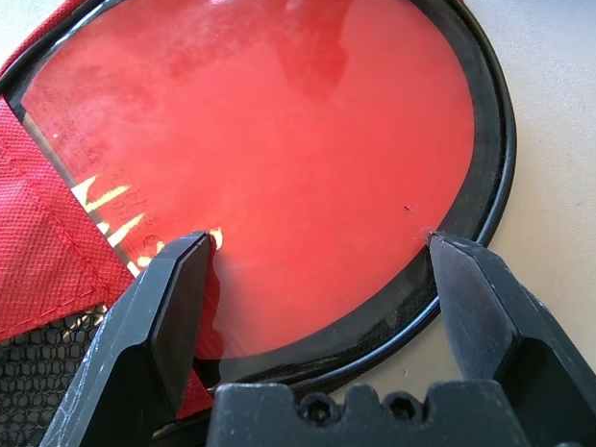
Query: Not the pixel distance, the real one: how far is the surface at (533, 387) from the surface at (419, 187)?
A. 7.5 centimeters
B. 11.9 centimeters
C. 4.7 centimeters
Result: A
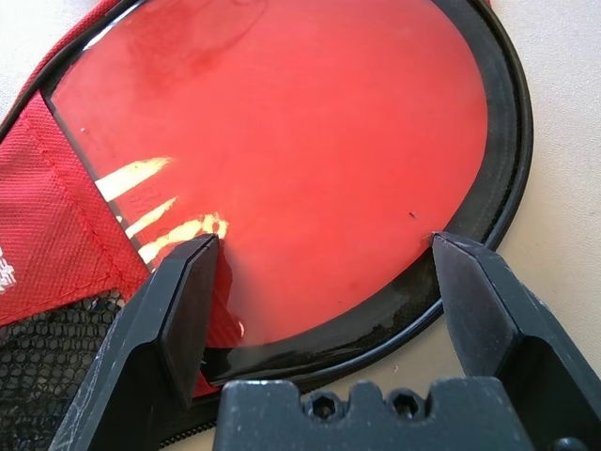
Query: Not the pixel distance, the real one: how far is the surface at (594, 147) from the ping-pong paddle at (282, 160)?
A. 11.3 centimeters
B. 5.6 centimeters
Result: A
